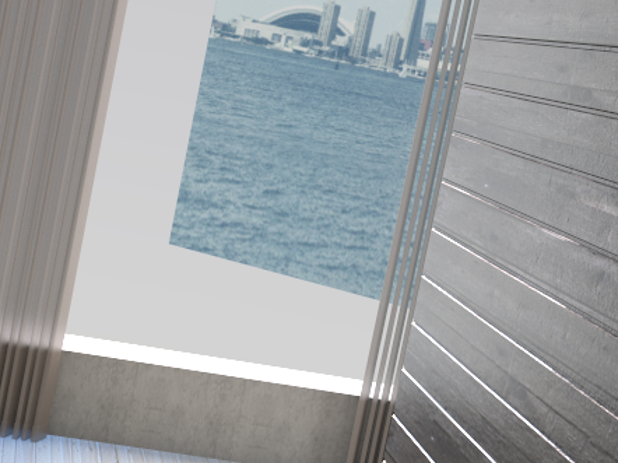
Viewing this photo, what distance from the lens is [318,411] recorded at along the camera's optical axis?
12.8ft

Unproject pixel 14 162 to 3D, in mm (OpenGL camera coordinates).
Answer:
(-838, 193, -3475)

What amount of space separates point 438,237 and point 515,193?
0.45 meters

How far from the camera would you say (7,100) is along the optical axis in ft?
11.3

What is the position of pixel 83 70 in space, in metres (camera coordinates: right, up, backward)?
(-0.64, 0.46, -3.46)

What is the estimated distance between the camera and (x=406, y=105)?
32953 mm

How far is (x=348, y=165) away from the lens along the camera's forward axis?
33561 mm

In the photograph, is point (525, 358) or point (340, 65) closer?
point (525, 358)

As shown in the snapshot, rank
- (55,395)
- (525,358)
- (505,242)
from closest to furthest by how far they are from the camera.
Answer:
(525,358), (505,242), (55,395)

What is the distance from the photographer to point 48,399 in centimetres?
364

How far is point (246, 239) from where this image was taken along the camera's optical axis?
34.6 metres

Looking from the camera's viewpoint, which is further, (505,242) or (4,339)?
(4,339)

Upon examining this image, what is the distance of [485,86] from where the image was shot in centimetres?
307

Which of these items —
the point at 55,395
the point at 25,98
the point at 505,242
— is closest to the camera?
the point at 505,242

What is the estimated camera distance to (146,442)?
379cm

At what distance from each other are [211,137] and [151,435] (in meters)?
31.1

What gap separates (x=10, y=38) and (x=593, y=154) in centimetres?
174

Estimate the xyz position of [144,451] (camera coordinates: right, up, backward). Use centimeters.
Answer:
(-50, -66, -377)

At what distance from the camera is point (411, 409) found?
3226 mm

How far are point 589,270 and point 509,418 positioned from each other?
1.35 feet

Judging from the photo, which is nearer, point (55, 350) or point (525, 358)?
point (525, 358)

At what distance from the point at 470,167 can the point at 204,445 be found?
1.31 metres

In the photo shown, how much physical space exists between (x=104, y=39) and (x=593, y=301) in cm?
170
